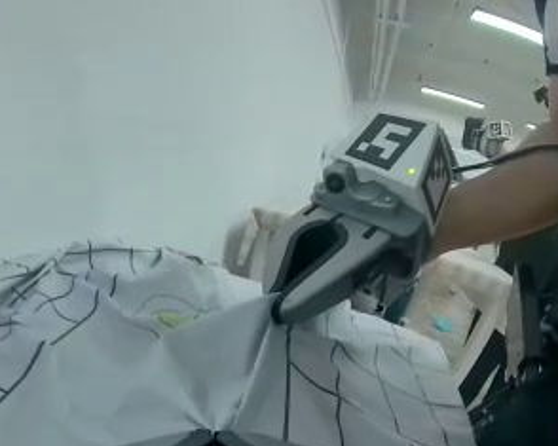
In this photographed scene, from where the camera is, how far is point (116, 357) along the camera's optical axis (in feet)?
0.719

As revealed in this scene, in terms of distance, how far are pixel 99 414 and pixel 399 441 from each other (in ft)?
0.828

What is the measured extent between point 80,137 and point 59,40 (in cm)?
15.8

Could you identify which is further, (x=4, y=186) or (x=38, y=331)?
(x=4, y=186)

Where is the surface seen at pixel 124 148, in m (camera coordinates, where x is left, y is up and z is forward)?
(0.292, 0.157, 0.514)

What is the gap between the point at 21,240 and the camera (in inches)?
12.44

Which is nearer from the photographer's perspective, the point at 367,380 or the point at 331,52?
the point at 367,380

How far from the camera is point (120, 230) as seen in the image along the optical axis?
1.770ft

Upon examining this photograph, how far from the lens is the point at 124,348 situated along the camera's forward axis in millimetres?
235

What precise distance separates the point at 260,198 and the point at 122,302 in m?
1.195

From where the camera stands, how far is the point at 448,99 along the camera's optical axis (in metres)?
5.597

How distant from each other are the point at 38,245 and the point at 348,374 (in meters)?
0.470

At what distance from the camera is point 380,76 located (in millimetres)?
4833

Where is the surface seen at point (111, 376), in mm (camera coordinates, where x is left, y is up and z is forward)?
(143, -131, 195)

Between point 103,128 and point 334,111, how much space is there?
11.322ft

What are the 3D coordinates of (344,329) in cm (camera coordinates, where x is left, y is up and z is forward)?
(-9.2, -13.9, 37.4)

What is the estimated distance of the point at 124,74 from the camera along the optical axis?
0.479 m

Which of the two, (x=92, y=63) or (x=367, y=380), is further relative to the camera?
(x=92, y=63)

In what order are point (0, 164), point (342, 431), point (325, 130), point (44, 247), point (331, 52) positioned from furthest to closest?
point (325, 130) > point (331, 52) > point (44, 247) > point (0, 164) > point (342, 431)

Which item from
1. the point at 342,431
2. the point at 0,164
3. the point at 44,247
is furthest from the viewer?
the point at 44,247

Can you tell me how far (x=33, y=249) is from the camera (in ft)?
1.100

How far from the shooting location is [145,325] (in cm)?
27.3

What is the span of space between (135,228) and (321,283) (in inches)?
20.66
